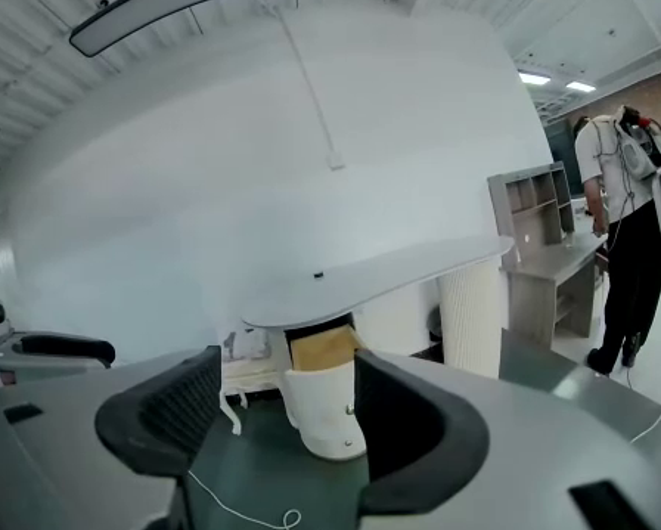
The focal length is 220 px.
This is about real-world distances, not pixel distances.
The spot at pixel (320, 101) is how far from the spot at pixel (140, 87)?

Just about 130.4 cm.

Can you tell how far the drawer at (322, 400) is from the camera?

Depth: 49.5 cm.

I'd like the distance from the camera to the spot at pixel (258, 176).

Somewhere near 113.2 cm.

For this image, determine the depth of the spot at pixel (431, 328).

Maybe 134.7 cm.

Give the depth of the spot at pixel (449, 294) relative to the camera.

Around 101.8 cm.

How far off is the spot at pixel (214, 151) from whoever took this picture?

107.0 cm.

